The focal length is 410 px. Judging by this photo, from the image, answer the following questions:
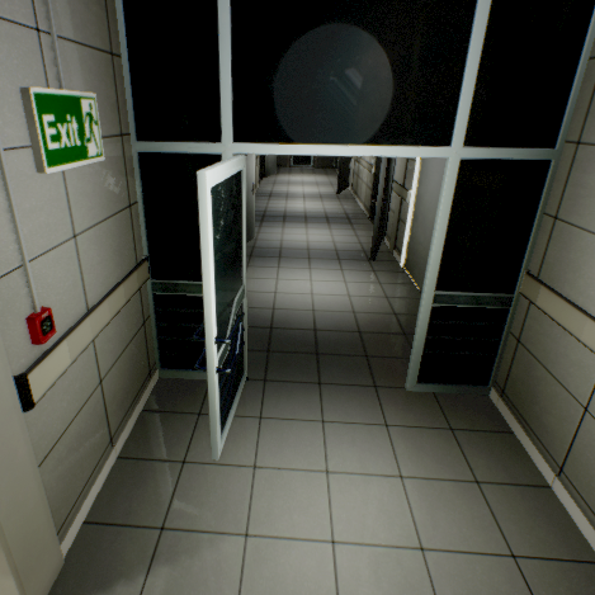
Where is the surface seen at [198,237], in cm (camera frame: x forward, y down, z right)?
(316, -48, -80)

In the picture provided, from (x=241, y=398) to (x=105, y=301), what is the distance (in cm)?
152

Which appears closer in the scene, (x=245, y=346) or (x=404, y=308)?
(x=245, y=346)

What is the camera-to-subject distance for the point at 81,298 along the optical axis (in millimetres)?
2250

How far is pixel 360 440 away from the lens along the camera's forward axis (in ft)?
10.3

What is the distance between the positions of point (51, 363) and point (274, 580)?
5.29 feet

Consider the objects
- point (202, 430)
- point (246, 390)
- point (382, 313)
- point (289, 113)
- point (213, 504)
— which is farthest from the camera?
point (382, 313)

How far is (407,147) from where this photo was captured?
2.88 meters

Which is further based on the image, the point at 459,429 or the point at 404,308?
the point at 404,308

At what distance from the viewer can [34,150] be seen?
1.74m

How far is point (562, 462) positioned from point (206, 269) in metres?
2.59

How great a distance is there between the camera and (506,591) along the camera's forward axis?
2.24 meters

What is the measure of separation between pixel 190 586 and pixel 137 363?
1.63 m

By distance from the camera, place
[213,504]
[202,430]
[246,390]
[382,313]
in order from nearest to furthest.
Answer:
[213,504], [202,430], [246,390], [382,313]

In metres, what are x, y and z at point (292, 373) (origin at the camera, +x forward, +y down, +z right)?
(3.87, 0.72, -0.07)

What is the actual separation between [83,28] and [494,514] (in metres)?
3.74

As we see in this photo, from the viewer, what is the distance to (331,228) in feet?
28.7

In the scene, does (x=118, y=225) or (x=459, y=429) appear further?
(x=459, y=429)

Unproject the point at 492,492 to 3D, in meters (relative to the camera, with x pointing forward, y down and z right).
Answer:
(2.80, 1.27, 1.26)

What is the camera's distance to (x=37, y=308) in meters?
1.79

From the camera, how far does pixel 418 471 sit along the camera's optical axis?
2.92m

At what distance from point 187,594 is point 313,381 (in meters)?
2.00

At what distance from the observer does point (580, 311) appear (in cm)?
262
